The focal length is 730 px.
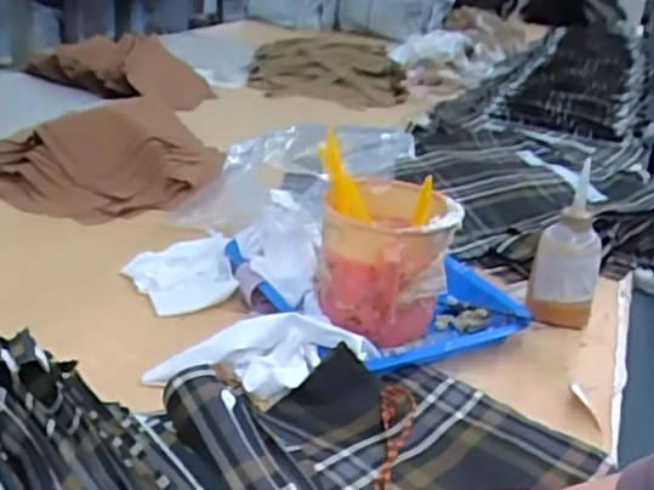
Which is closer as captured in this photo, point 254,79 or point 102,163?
point 102,163

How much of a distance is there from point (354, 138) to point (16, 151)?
0.524 metres

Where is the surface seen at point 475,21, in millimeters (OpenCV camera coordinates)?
(439, -663, 2182)

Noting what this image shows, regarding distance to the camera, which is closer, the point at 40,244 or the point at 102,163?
the point at 40,244

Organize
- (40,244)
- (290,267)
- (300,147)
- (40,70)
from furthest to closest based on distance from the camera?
(40,70) > (40,244) > (290,267) > (300,147)

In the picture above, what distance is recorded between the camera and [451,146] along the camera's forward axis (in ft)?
3.730

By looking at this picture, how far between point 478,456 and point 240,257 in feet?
1.119

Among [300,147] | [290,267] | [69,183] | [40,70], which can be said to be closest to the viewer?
[300,147]

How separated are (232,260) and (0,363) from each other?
0.349m

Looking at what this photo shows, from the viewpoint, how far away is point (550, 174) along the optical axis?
3.344 ft

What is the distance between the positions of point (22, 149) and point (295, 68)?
69.5cm

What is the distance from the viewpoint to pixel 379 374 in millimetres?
610

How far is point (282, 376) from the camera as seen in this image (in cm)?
59.6

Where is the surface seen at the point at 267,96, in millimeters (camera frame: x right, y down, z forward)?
(-120, -301, 1485)

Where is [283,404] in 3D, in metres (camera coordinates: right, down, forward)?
(-0.035, 0.126, 0.581)

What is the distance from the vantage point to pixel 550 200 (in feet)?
3.083

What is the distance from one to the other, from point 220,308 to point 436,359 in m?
0.218

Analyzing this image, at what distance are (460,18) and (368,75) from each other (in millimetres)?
839

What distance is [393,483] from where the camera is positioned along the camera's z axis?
1.653ft

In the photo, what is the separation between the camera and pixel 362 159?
2.249 feet

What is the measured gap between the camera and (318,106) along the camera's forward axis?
57.17 inches

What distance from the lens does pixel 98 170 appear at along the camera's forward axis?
0.934 m

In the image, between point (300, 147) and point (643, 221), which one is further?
point (643, 221)
